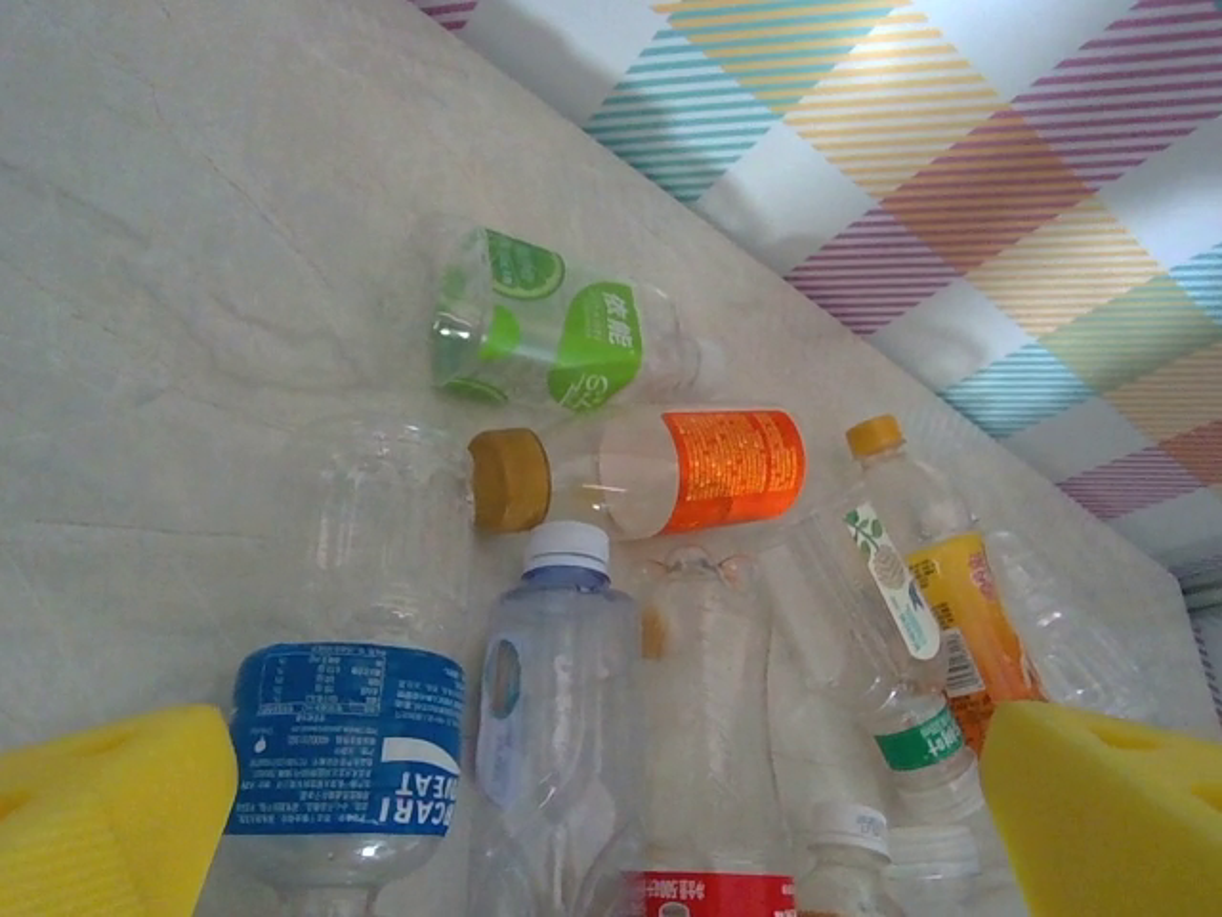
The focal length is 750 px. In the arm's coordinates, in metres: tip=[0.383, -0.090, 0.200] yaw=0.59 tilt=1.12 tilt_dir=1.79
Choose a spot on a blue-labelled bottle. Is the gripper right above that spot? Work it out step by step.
Blue-labelled bottle: at (346, 730)
Where the gripper would land: (300, 824)
Gap right in the picture ≈ 0.006 m
Gap up in the picture ≈ 0.021 m
Picture right, in the arm's axes = (cos(yaw), sin(yaw)) = (cos(0.59), sin(0.59)) = (0.831, 0.556)
Picture up, in the arm's axes = (-sin(yaw), cos(yaw)) = (-0.556, 0.831)
Move = gap right × picture right + gap up × picture up = 0.006 × (0.831, 0.556) + 0.021 × (-0.556, 0.831) = (-0.007, 0.021) m
Target = tip + move = (0.383, -0.090) + (-0.007, 0.021) = (0.376, -0.069) m
Distance to move = √((-0.007)² + 0.021²) = 0.022 m
Lined up (within 0.02 m)? 0.022 ≥ 0.02, so no
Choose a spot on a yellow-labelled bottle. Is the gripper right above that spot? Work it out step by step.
Yellow-labelled bottle: at (927, 516)
Where the gripper would land: (300, 824)
Gap right in the picture ≈ 0.310 m
Gap up in the picture ≈ 0.170 m
Picture right, in the arm's axes = (cos(yaw), sin(yaw)) = (cos(0.59), sin(0.59)) = (0.831, 0.556)
Picture up, in the arm's axes = (-sin(yaw), cos(yaw)) = (-0.556, 0.831)
Move = gap right × picture right + gap up × picture up = 0.310 × (0.831, 0.556) + 0.170 × (-0.556, 0.831) = (0.163, 0.314) m
Target = tip + move = (0.383, -0.090) + (0.163, 0.314) = (0.546, 0.224) m
Distance to move = √(0.163² + 0.314²) = 0.354 m
Lined up (within 0.02 m)? 0.354 ≥ 0.02, so no
